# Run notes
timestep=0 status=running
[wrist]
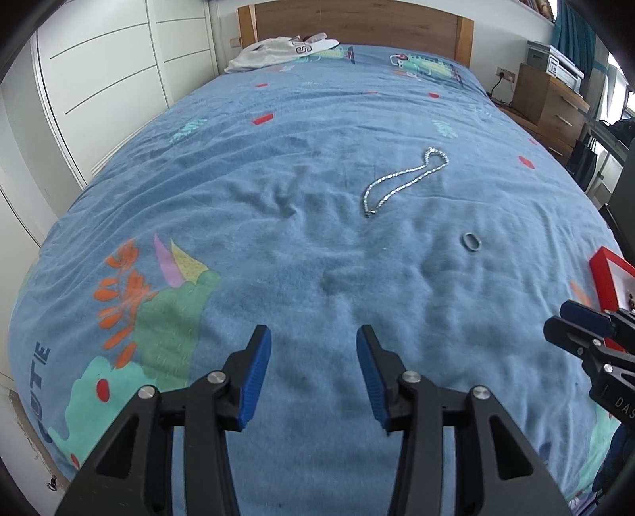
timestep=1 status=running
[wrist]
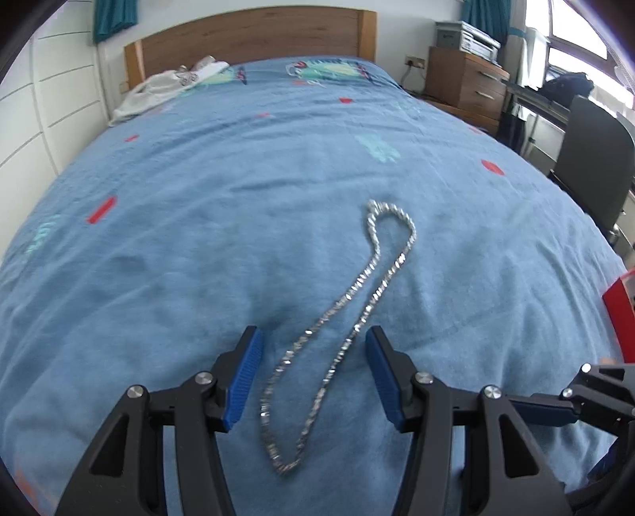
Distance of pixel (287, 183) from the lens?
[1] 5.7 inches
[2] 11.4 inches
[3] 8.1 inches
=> [3] 8.1 inches
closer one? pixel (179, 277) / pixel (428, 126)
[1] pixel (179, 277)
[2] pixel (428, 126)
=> [1] pixel (179, 277)
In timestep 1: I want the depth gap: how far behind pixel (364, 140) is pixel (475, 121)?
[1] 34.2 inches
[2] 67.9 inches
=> [1] 34.2 inches
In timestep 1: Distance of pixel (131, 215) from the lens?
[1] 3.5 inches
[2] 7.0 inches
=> [2] 7.0 inches
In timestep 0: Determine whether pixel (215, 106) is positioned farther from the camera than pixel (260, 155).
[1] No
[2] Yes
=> [2] Yes
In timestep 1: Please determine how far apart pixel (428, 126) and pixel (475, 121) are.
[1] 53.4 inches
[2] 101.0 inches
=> [1] 53.4 inches
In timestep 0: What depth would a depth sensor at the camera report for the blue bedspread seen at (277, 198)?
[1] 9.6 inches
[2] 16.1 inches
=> [1] 9.6 inches
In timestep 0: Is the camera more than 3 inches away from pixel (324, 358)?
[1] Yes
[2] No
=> [1] Yes
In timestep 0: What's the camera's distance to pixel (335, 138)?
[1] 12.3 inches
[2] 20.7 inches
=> [1] 12.3 inches
